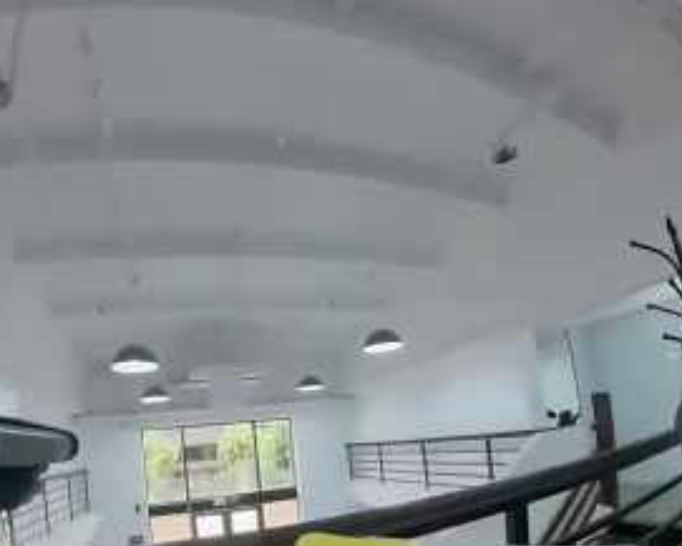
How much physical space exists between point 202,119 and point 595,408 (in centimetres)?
442.2

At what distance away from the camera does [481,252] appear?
16.942 ft

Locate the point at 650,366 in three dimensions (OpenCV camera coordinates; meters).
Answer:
(3.944, 0.896, 4.129)

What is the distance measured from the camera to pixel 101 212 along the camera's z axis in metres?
3.58

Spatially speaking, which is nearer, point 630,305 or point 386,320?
point 630,305

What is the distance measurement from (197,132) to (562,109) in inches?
117.87

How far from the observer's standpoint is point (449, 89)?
3.09 m

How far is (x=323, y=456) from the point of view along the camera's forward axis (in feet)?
21.45

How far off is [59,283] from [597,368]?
7.24m

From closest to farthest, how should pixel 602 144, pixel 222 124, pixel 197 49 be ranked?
pixel 197 49 < pixel 222 124 < pixel 602 144

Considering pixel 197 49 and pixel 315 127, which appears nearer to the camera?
pixel 197 49

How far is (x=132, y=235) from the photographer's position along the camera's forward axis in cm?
404.4

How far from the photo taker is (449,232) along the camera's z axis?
5.22 m

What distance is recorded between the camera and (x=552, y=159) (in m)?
3.91

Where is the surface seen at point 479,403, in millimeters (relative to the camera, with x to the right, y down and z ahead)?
(1952, 1709, 4939)

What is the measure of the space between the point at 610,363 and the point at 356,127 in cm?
440.0

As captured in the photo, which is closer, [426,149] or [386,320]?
[426,149]

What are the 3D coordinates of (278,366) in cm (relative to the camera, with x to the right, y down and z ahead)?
(-116.3, 169.8, 686.4)

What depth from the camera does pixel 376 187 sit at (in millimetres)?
4175

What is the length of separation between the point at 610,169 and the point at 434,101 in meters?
1.96

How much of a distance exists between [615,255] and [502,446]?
2653 millimetres

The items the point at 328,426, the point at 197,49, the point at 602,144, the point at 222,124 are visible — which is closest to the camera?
the point at 197,49

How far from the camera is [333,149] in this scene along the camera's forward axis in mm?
3651
